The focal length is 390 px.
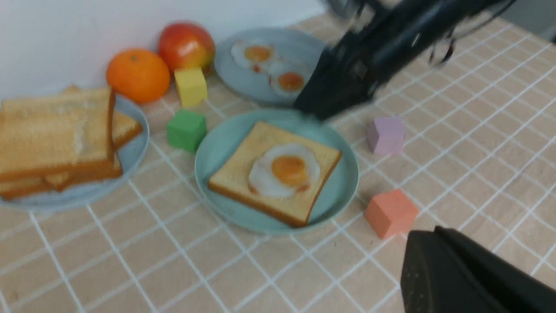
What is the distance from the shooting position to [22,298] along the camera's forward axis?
32.8cm

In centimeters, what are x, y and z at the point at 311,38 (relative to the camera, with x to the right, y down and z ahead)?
(5.0, -19.5, 62.2)

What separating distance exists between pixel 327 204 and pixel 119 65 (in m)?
0.302

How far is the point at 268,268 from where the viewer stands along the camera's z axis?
36.8cm

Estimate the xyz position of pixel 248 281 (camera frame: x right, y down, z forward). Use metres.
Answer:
(-0.029, 0.109, 0.357)

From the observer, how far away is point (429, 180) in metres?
0.468

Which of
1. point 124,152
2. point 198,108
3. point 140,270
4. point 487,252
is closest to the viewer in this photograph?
point 487,252

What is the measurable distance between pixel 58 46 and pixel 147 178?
190 mm

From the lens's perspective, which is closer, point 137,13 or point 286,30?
point 137,13

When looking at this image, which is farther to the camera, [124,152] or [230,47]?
[230,47]

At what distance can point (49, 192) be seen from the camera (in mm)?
397

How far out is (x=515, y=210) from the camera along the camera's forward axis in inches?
17.67

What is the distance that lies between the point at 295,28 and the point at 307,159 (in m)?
0.339

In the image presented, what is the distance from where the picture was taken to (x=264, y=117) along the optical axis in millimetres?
496

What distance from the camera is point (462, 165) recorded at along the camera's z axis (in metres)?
0.490

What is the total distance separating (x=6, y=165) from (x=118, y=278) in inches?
5.88

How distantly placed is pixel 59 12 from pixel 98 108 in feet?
0.393

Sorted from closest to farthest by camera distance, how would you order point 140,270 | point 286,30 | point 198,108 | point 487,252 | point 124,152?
point 487,252, point 140,270, point 124,152, point 198,108, point 286,30

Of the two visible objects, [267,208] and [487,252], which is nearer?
[487,252]

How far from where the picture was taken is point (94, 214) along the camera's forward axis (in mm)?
394

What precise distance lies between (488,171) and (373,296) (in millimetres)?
242

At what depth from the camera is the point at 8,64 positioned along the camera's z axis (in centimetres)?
43.4

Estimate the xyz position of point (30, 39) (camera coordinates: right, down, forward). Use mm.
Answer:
(-275, -134, 433)
